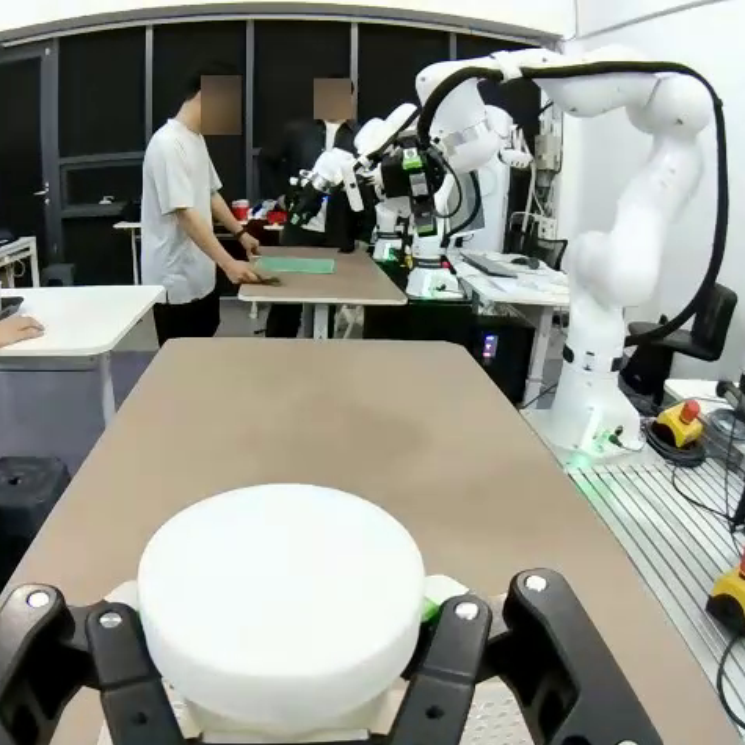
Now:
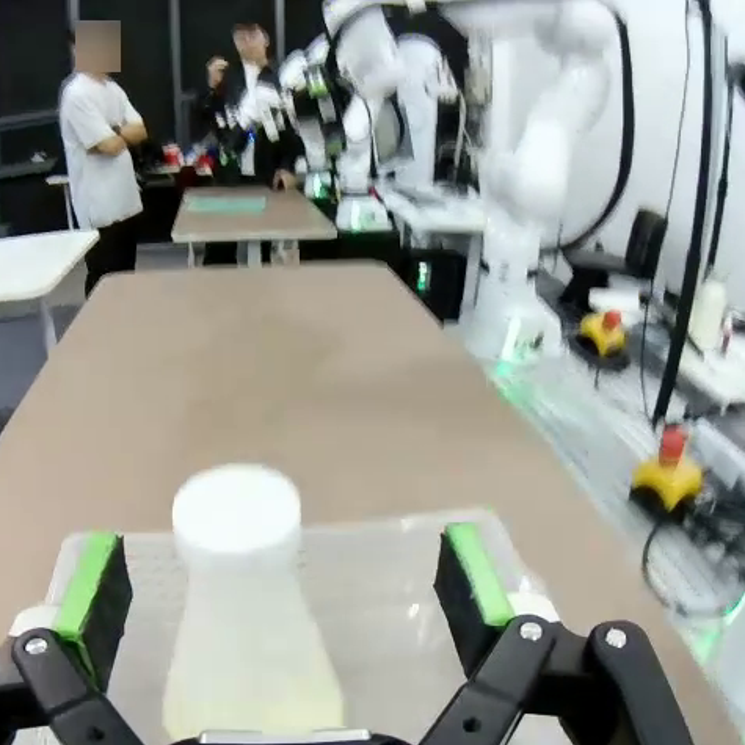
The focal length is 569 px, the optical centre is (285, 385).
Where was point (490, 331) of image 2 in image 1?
[569, 420]
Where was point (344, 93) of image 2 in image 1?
[435, 165]
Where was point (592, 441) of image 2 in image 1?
[670, 544]
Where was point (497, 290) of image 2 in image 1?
[581, 380]
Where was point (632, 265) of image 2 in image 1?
[699, 340]
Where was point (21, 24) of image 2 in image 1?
[94, 64]
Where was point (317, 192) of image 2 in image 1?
[386, 255]
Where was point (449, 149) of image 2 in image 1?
[518, 216]
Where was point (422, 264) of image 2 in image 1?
[490, 336]
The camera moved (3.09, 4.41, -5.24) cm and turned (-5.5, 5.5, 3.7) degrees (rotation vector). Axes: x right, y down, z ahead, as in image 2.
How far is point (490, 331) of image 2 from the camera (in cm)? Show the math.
In image 1: (569, 420)
Lens distortion: too large to triangulate
Depth by eye ≈ 104.4 cm
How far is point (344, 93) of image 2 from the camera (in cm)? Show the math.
In image 1: (435, 165)
Lens distortion: too large to triangulate
Depth by eye ≈ 76.8 cm
